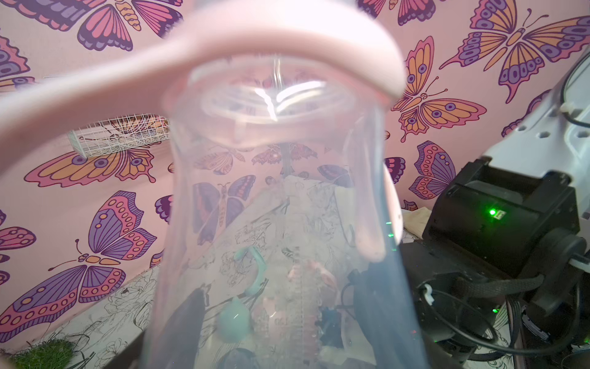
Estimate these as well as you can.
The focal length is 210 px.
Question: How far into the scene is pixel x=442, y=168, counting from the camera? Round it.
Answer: 0.61 meters

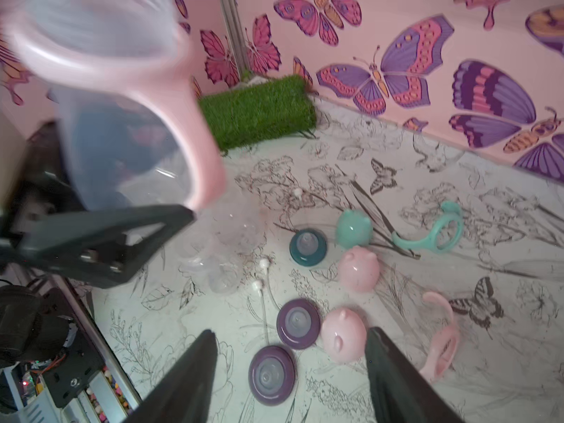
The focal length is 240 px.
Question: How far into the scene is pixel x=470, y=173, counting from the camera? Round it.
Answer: 0.48 meters

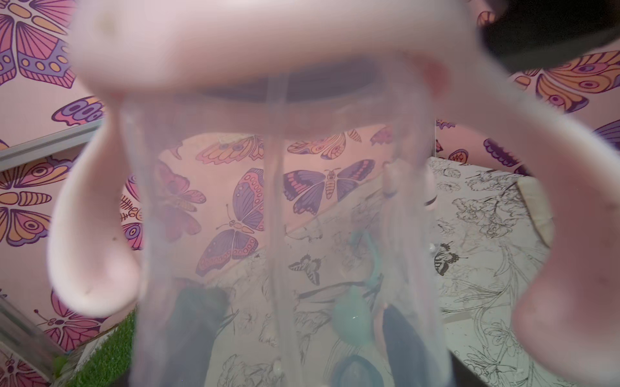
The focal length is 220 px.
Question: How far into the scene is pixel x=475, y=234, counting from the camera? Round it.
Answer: 0.46 meters

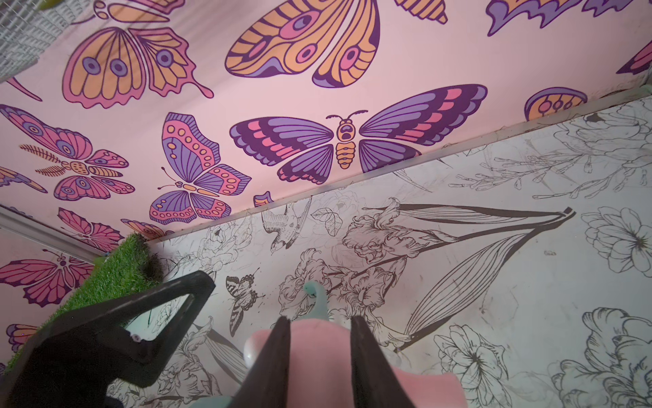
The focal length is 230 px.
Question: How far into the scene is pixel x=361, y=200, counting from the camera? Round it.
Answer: 0.37 meters

